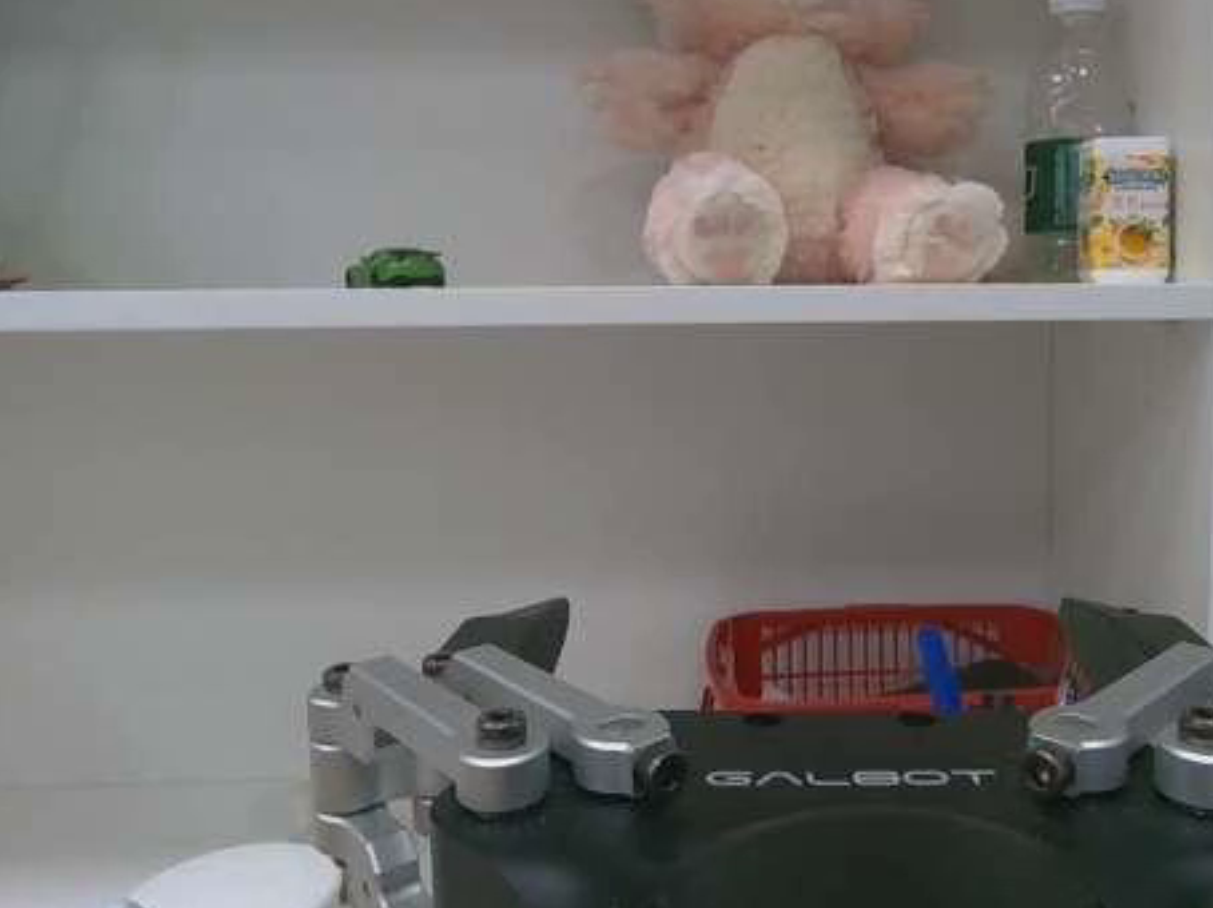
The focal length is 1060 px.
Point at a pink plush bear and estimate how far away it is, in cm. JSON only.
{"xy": [786, 108], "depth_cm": 62.2}
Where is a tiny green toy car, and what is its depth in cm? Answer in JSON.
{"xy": [394, 268], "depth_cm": 58.5}
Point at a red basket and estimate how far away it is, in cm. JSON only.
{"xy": [808, 658], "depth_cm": 76.0}
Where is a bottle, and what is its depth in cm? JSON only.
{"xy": [1075, 94], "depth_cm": 61.5}
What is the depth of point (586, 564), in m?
0.760
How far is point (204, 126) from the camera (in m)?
0.719
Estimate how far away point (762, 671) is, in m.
0.752
